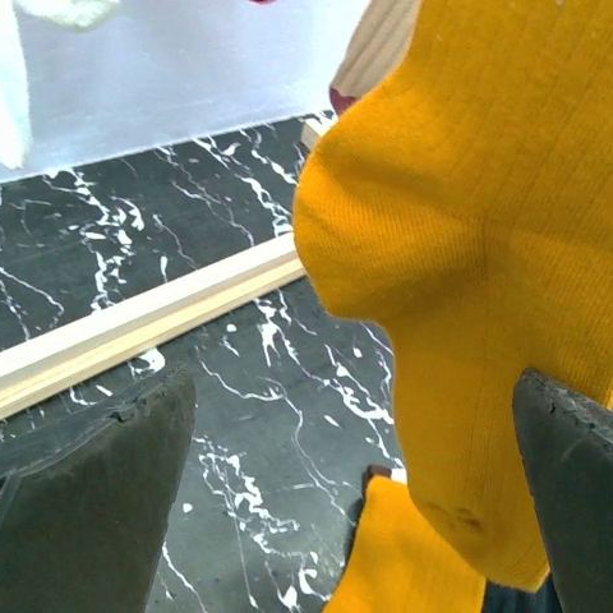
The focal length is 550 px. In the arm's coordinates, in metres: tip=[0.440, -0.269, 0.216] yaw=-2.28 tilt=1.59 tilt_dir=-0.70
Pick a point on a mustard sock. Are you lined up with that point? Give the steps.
Mustard sock: pixel (524, 184)
Spot straight below the gripper: (262, 578)
Gap right in the image ≈ 0.018 m
Gap up in the image ≈ 0.005 m
Image right, in the arm's axes = (cos(yaw), sin(yaw)) = (cos(-2.28), sin(-2.28)) = (-0.651, -0.759)
Image up, in the arm's axes = (-sin(yaw), cos(yaw)) = (0.759, -0.651)
Move = gap right * image right + gap up * image up = 0.018 * (-0.651, -0.759) + 0.005 * (0.759, -0.651) = (-0.008, -0.017) m
Goal = tip + move = (0.440, -0.269) + (-0.008, -0.017) = (0.432, -0.286) m
Distance to move = sqrt((-0.008)^2 + (-0.017)^2) = 0.019 m
Lined up (within 0.02 m)? 0.019 < 0.02, so yes
